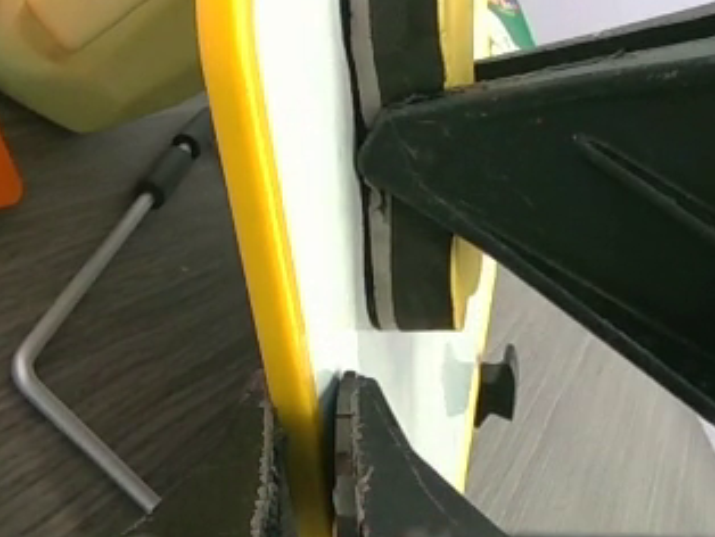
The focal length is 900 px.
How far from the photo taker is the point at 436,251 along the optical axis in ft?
0.527

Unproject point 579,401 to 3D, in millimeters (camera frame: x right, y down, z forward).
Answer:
(136, 82, 551)

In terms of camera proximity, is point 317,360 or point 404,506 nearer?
point 404,506

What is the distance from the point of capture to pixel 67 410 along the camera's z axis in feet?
0.717

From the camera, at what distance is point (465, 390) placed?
11.99 inches

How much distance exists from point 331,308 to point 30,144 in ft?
0.486

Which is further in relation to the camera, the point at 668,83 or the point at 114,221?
the point at 114,221

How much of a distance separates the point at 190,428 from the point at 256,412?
0.140m

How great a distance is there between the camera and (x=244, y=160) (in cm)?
11.1

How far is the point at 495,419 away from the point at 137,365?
0.759ft

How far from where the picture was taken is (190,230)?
29.6 cm

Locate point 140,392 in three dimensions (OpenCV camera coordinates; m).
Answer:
(-0.060, 0.034, 0.244)

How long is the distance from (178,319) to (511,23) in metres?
0.528

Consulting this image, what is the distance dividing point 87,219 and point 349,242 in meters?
0.130

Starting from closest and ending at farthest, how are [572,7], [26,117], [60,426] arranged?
[60,426]
[26,117]
[572,7]

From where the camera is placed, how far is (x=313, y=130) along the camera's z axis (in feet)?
0.434

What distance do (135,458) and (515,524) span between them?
22.2cm

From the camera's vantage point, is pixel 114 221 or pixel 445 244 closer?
pixel 445 244

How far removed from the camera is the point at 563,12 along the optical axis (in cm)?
80.8

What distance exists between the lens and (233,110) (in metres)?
0.109

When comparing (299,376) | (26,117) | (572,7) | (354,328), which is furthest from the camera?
(572,7)

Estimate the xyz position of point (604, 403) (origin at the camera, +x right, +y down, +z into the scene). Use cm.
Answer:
(16.2, 8.9, 58.9)

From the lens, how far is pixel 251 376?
289 mm
